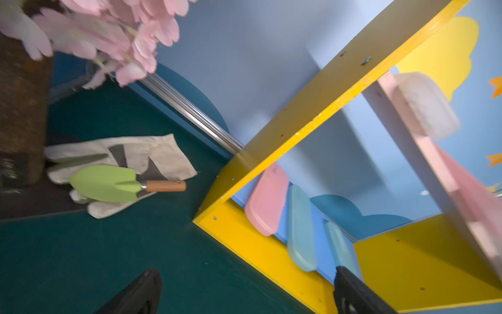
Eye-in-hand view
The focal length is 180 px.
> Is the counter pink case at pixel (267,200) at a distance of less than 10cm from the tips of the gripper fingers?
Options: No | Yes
No
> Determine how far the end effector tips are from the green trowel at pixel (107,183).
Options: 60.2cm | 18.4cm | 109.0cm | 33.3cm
33.3cm
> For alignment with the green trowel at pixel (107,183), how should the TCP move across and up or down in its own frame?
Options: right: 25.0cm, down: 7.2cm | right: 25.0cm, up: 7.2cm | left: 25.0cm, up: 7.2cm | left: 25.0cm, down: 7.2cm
left: 25.0cm, down: 7.2cm
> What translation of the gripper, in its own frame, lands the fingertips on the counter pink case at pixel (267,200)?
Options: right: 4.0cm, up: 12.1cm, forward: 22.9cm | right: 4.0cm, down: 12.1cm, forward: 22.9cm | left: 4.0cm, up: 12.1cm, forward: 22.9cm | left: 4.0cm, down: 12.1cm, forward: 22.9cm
right: 4.0cm, down: 12.1cm, forward: 22.9cm
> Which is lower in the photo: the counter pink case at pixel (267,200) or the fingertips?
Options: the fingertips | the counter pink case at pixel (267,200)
the fingertips
